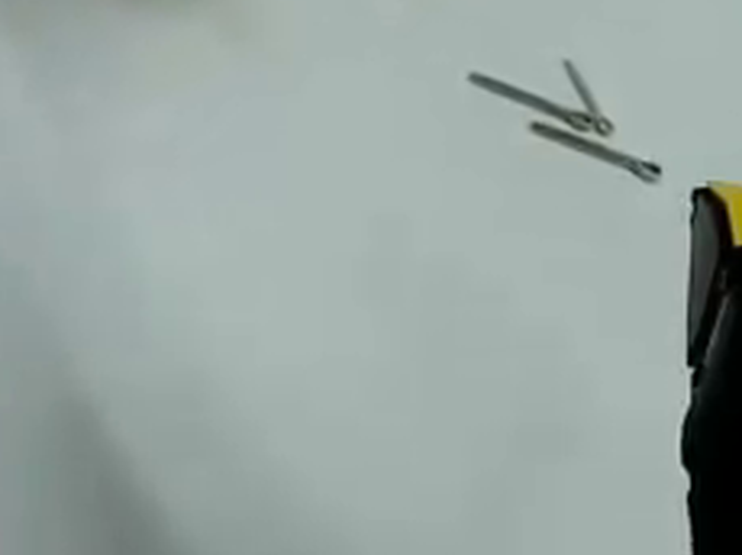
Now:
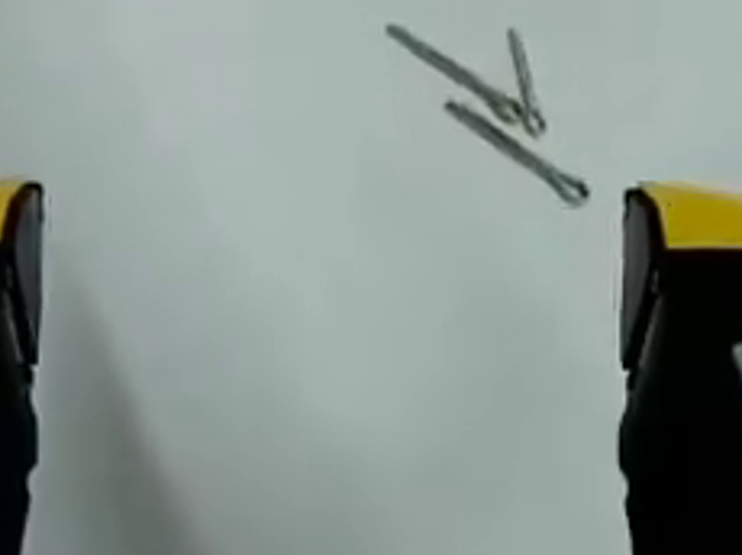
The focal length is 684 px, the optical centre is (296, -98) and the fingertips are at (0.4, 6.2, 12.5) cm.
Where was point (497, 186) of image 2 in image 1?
[586, 181]
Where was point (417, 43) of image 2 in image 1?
[495, 83]
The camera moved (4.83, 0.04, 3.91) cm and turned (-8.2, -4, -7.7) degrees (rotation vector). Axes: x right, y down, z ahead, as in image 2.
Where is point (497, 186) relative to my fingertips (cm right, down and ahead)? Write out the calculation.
Match in image 1: (586, 181)
Lens distortion: too large to triangulate
Estimated depth ~ 17.8 cm
Right of the camera ~ 5.8 cm
Down from the camera ~ 8.2 cm
Offset = (right, down, depth) - fingertips = (5.8, 8.2, 17.8) - (0.4, 6.2, 12.5) = (5.4, 2.0, 5.3) cm
Between the fingers? no
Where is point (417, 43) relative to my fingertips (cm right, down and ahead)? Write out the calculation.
Match in image 1: (495, 83)
Lens distortion: too large to triangulate
Estimated depth ~ 21.7 cm
Right of the camera = (x - centre x) * depth / focal length = (417 - 296) * 21.7 / 684 = 3.8 cm
Down from the camera = (y - centre y) * depth / focal length = (43 - (-98)) * 21.7 / 684 = 4.5 cm
Offset = (right, down, depth) - fingertips = (3.8, 4.5, 21.7) - (0.4, 6.2, 12.5) = (3.4, -1.7, 9.2) cm
Between the fingers? no
